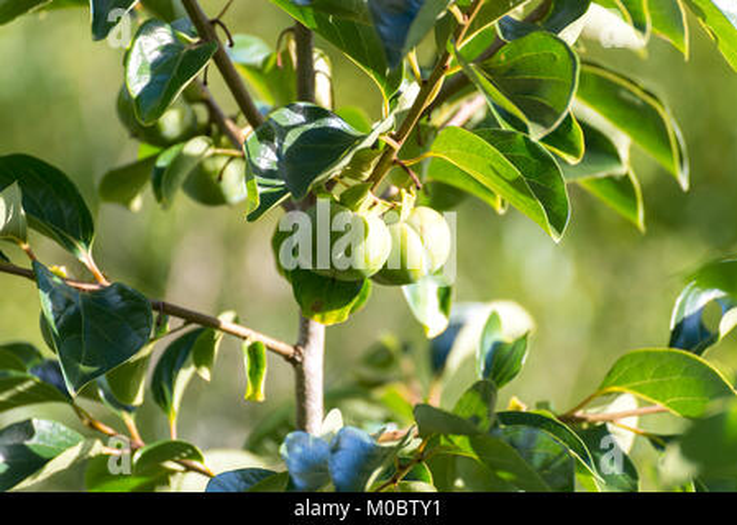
In the real world, how long is the green persimmon fruit near (337, 243)?
A: 0.033 m
B: 0.052 m

B

I need the actual distance from the glossy green leaf near (297, 153) to the tree branch near (307, 325), not the on-screen one.
A: 0.266 m
B: 0.161 m

B

Depth reading at the tree branch near (307, 325)?
A: 0.657 m
B: 1.365 m

A

I need the width of the tree branch near (307, 325).
A: 0.013 m
B: 0.025 m
C: 0.049 m

A

need width of the thin twig near (609, 415)

0.004 m

